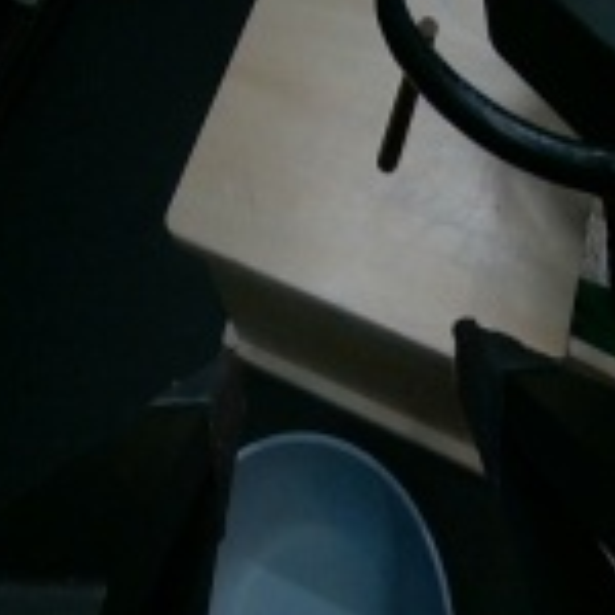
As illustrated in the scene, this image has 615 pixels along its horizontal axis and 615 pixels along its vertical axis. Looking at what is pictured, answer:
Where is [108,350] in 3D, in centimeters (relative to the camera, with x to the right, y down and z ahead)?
(-10.7, 1.7, 35.2)

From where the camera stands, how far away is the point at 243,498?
0.965ft

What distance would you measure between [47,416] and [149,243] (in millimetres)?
87

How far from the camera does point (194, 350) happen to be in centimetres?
34.6

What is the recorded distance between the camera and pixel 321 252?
0.765ft

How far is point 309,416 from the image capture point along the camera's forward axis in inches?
12.99

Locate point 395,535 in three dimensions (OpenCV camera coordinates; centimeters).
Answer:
(3.8, 7.3, 27.8)

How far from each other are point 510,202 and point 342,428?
13.4 centimetres

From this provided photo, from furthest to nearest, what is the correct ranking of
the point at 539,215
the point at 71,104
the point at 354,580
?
the point at 71,104 → the point at 354,580 → the point at 539,215

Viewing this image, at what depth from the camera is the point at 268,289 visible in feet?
0.80

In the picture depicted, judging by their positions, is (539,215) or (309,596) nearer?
(539,215)

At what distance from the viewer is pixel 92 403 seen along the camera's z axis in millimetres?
345

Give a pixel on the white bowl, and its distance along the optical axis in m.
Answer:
(313, 604), 0.301 m

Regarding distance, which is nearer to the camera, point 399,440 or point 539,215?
point 539,215

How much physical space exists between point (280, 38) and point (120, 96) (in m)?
0.17

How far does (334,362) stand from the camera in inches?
11.56

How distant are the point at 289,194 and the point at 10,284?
0.679ft

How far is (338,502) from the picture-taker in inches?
11.62
